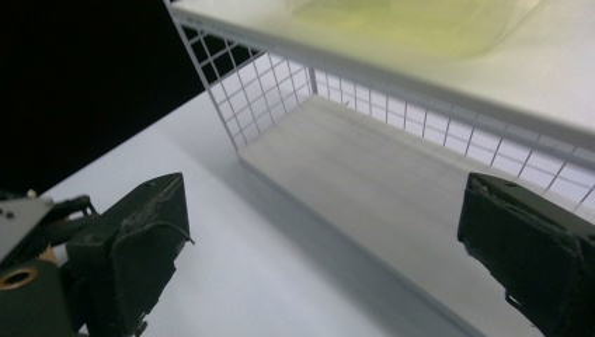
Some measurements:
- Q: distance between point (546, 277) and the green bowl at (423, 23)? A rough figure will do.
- 12 cm.
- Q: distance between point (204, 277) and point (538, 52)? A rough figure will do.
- 31 cm.
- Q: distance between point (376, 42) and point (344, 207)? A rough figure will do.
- 19 cm.
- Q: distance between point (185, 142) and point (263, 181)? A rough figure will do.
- 16 cm.
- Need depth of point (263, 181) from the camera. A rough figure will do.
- 38 cm.
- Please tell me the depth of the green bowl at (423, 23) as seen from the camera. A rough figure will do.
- 15 cm.
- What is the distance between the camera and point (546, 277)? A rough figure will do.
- 6 cm.
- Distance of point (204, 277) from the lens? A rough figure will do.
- 31 cm.
